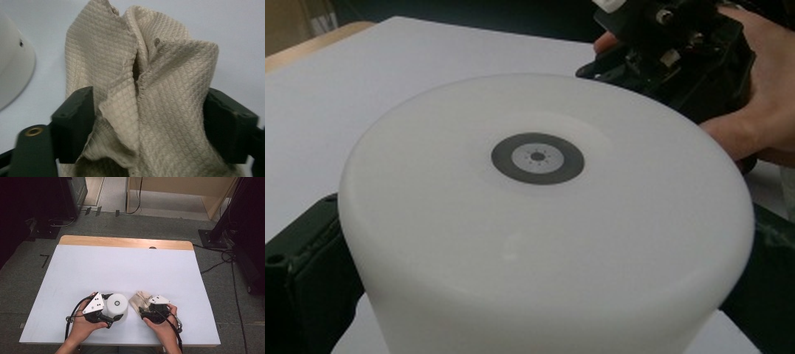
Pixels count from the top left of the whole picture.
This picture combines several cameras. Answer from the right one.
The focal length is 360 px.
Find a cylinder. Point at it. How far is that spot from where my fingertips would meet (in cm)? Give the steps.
Where the fingertips would meet: at (522, 205), depth ~ 11.2 cm
Cylinder: at (537, 248), depth ~ 5.4 cm
Forward = object depth - fingertip depth = 5.4 - 11.2 = -5.8 cm
Right of the fingertips ~ -0.3 cm
Down from the fingertips ~ 0.6 cm
Straight-line distance = sqrt(forward**2 + right**2 + down**2) = sqrt((-5.8)**2 + (-0.3)**2 + 0.6**2) = 5.8 cm
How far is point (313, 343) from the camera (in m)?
0.071
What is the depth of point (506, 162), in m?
0.068
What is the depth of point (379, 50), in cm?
45.1
